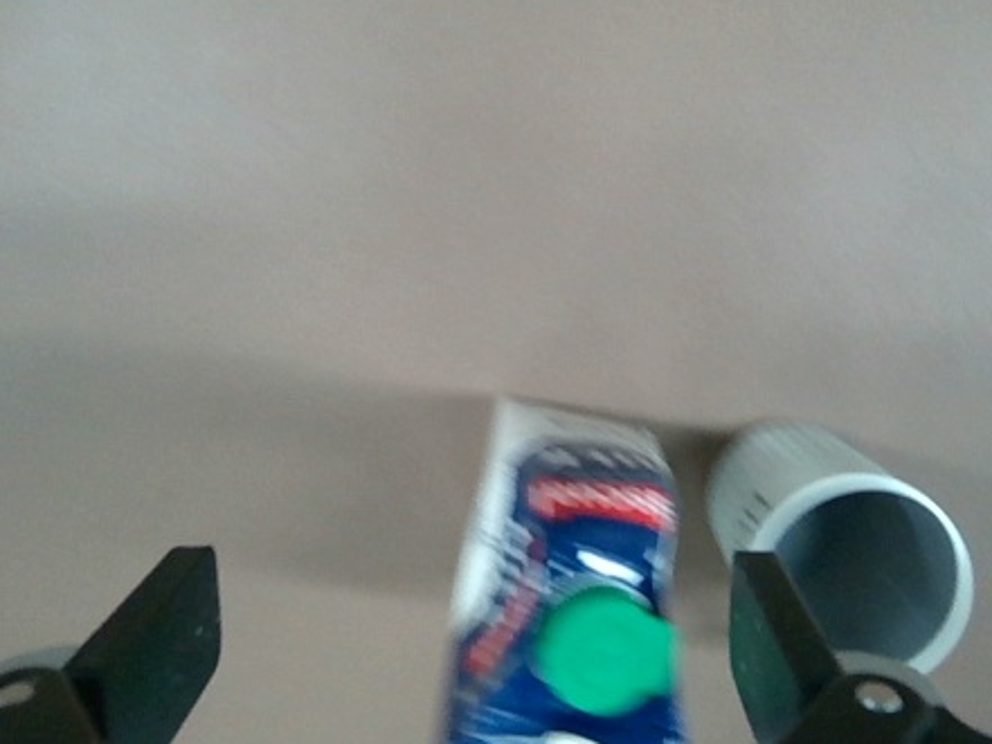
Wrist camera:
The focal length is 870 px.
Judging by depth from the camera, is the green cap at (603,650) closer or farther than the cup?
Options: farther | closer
closer

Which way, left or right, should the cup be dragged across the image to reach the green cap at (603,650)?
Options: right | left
left

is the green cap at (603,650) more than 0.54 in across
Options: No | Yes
Yes

